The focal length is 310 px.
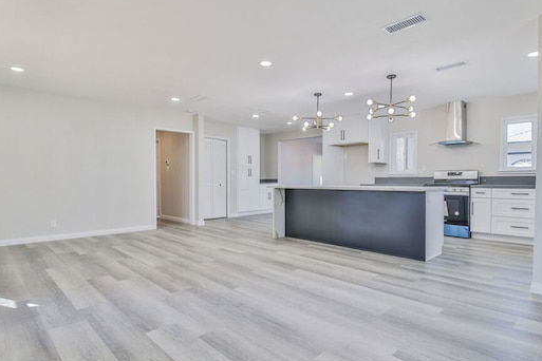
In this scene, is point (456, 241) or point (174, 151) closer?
point (456, 241)

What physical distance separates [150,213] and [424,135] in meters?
5.93

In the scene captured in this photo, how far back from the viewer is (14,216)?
5119 millimetres

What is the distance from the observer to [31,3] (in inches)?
109

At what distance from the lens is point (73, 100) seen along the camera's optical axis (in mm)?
5685

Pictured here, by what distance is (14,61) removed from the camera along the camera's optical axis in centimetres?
408

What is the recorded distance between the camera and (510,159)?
5405 millimetres

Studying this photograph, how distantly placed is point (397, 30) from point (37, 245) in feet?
19.2

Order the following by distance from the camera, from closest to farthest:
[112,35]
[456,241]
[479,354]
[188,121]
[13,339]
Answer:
[479,354]
[13,339]
[112,35]
[456,241]
[188,121]

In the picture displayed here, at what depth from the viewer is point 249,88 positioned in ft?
16.8

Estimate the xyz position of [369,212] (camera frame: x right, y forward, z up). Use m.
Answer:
(1.38, 4.28, -0.45)

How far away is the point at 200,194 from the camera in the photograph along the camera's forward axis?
7.22 m

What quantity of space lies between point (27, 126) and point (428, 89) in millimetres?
6519

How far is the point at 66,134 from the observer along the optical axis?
560cm

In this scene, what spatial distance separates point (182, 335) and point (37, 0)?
2910 millimetres

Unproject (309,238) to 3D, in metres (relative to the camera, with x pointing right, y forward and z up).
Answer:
(0.64, 5.14, -0.97)

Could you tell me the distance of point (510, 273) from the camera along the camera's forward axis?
3260mm

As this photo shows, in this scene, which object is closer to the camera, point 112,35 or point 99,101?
point 112,35

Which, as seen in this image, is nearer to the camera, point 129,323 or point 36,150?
point 129,323

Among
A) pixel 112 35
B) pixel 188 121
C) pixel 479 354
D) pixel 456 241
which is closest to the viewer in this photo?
pixel 479 354

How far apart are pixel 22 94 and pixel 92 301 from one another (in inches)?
169

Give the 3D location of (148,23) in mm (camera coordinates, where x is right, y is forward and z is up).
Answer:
(-1158, 3089, 1487)

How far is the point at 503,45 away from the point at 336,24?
6.48ft
